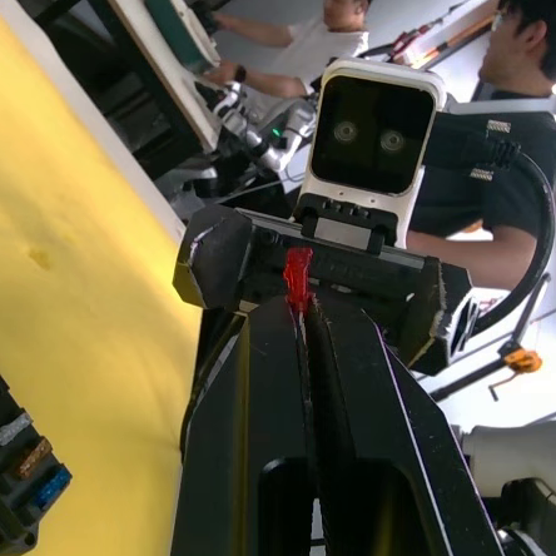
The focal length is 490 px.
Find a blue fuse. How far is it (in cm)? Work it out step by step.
Location: (63, 476)
Edge pixels: (36, 506), (68, 471)
Apparent span = √((68 - 36)² + (506 - 471)²) = 47 px
Real span ≈ 1.8 cm
Distance from the camera = focal length × real span / apparent span = 490 × 1.8 / 47 = 18.8 cm
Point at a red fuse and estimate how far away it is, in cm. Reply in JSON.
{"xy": [296, 279], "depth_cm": 10.5}
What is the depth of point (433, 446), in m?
0.06
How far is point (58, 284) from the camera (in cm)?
30.9
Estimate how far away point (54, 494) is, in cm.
18.7
